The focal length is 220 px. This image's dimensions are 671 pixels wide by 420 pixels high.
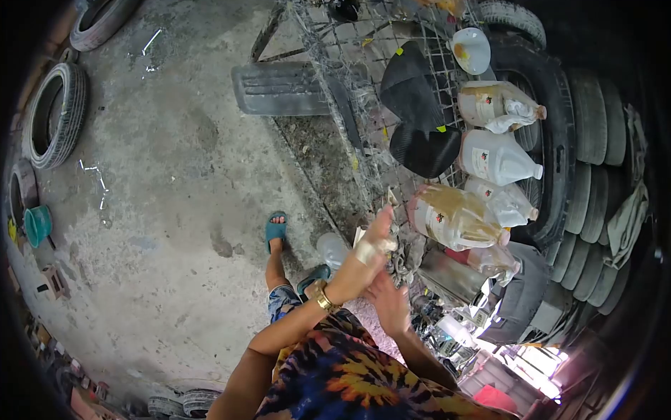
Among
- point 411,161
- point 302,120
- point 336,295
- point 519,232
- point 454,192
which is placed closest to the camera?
point 336,295

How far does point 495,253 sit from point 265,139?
113.0cm

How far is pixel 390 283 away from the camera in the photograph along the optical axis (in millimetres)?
382

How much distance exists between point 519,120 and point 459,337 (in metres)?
0.89

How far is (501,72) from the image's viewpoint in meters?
0.96

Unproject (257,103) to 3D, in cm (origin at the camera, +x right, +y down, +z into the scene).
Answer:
(-33.1, -44.5, 80.5)

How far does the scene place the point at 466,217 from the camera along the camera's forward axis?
0.44m

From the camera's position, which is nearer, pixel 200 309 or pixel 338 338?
pixel 338 338

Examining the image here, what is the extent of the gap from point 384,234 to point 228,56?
1.15 metres

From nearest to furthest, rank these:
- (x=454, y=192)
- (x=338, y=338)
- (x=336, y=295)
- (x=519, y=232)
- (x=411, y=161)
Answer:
1. (x=336, y=295)
2. (x=338, y=338)
3. (x=454, y=192)
4. (x=411, y=161)
5. (x=519, y=232)

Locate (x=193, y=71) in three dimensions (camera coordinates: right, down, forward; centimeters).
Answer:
(-72.8, -69.9, 77.2)

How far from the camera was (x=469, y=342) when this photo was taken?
2.366 ft

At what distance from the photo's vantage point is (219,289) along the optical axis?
45.00 inches

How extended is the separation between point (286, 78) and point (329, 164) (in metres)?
0.55

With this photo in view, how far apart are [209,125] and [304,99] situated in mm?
505

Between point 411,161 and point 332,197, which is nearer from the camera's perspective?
point 411,161

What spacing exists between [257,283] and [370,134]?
3.663 feet

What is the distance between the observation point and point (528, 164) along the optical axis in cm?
40.4

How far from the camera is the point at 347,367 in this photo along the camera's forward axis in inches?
10.59

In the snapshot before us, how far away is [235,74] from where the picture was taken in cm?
74.5

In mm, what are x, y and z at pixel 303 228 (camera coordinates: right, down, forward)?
(-186, 106, 1270)

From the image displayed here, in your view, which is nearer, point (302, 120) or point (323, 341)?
point (323, 341)

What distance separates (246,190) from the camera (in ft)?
3.59
